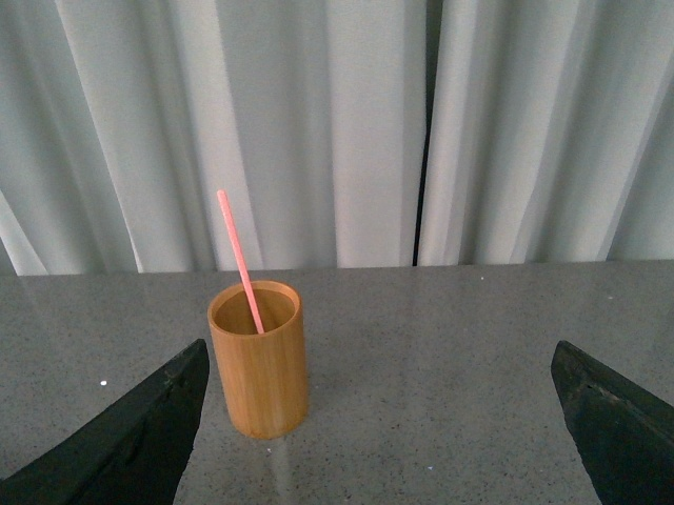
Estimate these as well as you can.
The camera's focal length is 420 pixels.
Depth estimate for pixel (591, 144), please.
Approximately 615 mm.
Distance from camera: which is greater, pixel (367, 275) or pixel (237, 482)?
Pixel (367, 275).
If I'm looking through this camera, how far away is pixel (379, 484)?
Approximately 359 mm.
Camera distance of pixel (6, 450)?
Approximately 393 mm.
depth of pixel (253, 261)
Approximately 660 mm.
In three-dimensional space, how far apart are pixel (379, 484) and pixel (586, 134)?
Approximately 564 mm.
What distance separates pixel (586, 134) from the camera?
Approximately 614 mm.
